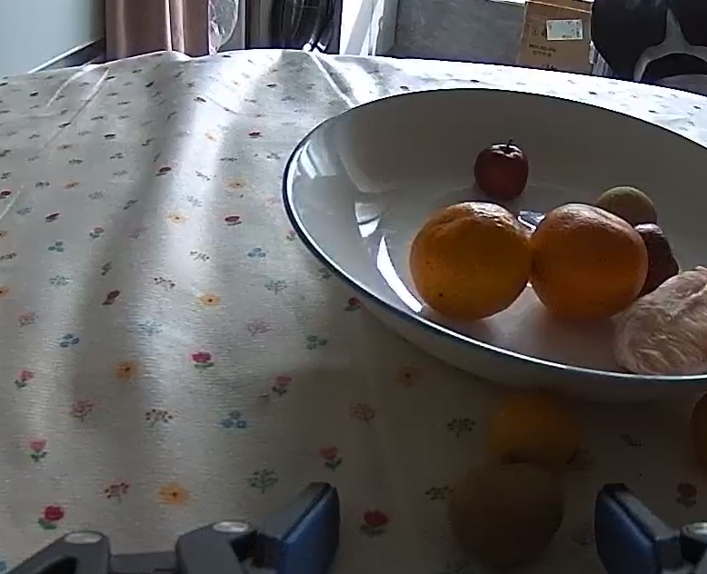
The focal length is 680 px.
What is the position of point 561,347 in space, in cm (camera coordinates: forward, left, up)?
(21.3, -6.8, -2.0)

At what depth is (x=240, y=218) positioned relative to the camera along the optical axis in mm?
286

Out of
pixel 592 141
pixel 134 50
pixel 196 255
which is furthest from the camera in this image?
pixel 134 50

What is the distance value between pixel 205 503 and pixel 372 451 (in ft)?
0.160

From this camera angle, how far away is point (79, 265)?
0.839 ft

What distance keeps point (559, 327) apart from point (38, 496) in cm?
17.3

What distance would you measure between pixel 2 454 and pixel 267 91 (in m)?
0.298

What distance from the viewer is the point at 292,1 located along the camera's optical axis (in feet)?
5.646

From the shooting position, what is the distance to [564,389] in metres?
0.167

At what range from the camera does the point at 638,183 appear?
0.296 m

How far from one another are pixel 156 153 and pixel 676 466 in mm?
271

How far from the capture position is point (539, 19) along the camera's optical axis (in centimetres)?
226.3

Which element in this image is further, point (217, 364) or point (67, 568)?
point (217, 364)

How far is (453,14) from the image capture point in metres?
2.635

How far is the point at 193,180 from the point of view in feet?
0.996

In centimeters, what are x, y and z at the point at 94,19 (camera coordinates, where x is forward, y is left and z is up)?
(106.2, 46.9, 46.7)

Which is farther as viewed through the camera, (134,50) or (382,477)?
(134,50)

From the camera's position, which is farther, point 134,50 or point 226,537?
point 134,50

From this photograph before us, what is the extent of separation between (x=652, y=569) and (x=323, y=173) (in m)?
0.194

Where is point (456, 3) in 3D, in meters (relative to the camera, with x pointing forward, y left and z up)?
(2.603, -0.388, 1.180)

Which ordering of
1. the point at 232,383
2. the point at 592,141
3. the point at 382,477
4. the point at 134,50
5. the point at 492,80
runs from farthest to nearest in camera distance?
the point at 134,50
the point at 492,80
the point at 592,141
the point at 232,383
the point at 382,477

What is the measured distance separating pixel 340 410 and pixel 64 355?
0.096m

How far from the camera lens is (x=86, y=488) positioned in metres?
0.170
